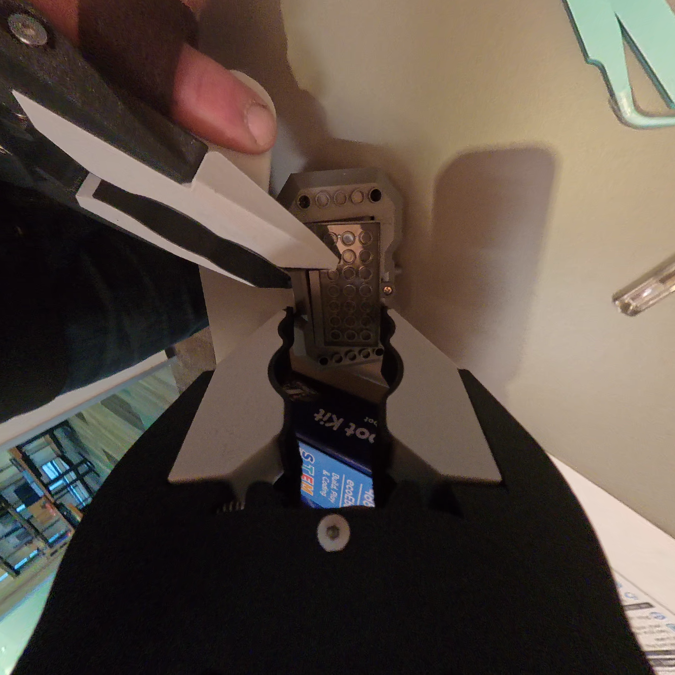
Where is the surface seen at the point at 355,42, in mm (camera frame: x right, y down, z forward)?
(9, -139, 134)

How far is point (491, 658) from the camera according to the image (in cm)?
3.7

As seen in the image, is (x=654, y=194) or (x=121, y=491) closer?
(x=121, y=491)

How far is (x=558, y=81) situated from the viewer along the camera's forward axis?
10.8 cm

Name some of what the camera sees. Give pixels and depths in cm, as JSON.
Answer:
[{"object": "white sheet", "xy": [650, 621], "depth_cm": 18.6}]

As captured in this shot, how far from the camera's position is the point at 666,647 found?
0.617ft

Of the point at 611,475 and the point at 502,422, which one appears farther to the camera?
the point at 611,475

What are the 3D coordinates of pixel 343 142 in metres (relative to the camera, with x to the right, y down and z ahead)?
(0.003, -0.107, 0.155)

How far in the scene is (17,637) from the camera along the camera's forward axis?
5.615ft

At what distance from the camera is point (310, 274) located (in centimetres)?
13.8

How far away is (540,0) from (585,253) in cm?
9.5

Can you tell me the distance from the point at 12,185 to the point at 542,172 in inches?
15.26

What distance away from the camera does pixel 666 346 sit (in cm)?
12.6

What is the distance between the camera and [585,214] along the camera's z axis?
121mm

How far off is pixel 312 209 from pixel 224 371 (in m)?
0.083

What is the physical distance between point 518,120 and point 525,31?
28 mm

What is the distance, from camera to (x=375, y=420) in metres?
0.209

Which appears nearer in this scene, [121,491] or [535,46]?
[121,491]
